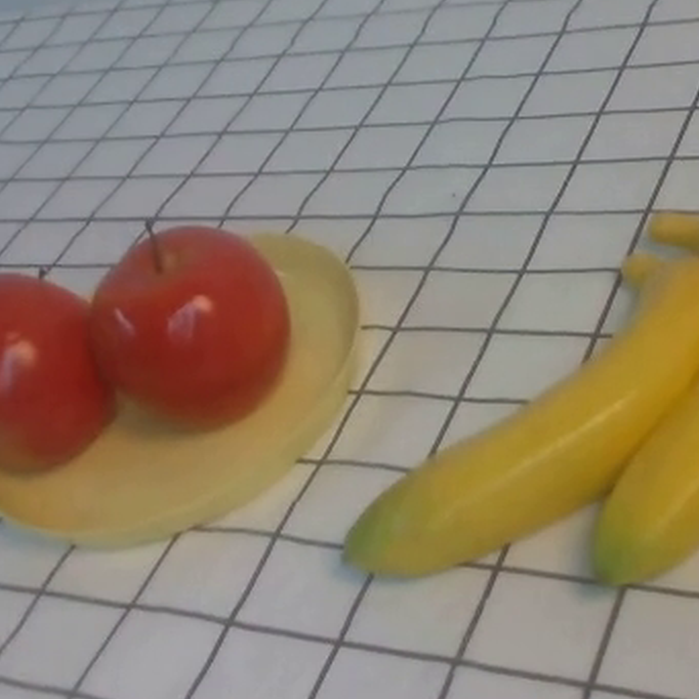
Prompt: Checking: how far is the apple located at (189, 312) from my camera right now?
Response: 49.8 cm

Prompt: Give me the width of the apple located at (189, 312), please.
Response: 8.0 cm

